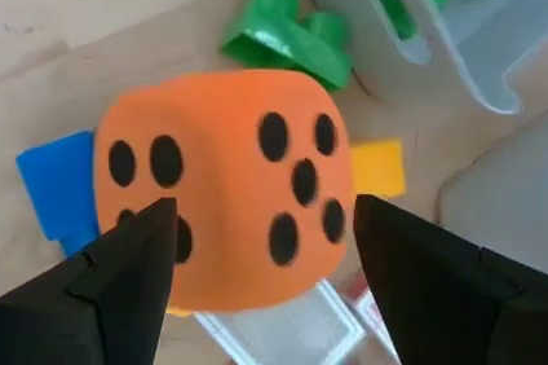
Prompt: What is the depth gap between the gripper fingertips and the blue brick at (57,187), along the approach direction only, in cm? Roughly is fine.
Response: About 5 cm.

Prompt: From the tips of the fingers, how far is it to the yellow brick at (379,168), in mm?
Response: About 134 mm.

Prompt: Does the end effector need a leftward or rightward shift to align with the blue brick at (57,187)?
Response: Left.

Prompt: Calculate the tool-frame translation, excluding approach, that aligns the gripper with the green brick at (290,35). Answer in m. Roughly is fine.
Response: Right: 0.02 m and up: 0.03 m.

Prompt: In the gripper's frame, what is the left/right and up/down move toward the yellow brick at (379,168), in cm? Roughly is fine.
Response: Right: 7 cm and down: 4 cm.

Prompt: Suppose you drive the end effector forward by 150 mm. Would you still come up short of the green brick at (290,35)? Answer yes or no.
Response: No.

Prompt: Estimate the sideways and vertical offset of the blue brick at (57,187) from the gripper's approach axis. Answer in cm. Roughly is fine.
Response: Left: 8 cm and down: 2 cm.

